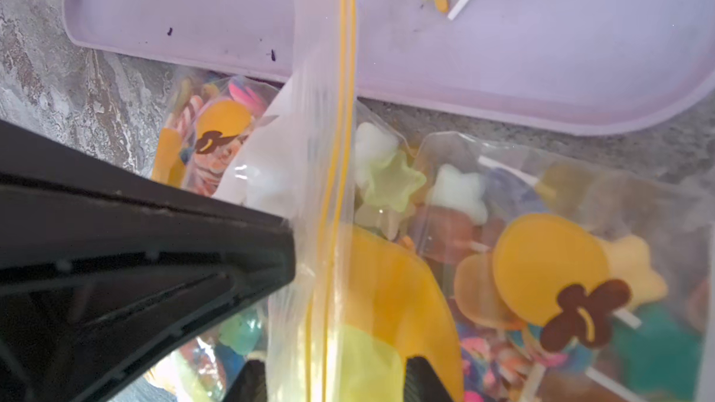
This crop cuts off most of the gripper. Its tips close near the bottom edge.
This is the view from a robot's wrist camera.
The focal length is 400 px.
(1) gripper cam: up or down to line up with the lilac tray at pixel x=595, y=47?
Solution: up
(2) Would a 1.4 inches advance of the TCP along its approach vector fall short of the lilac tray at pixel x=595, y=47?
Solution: yes
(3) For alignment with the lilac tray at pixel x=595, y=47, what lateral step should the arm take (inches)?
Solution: 3 to the right
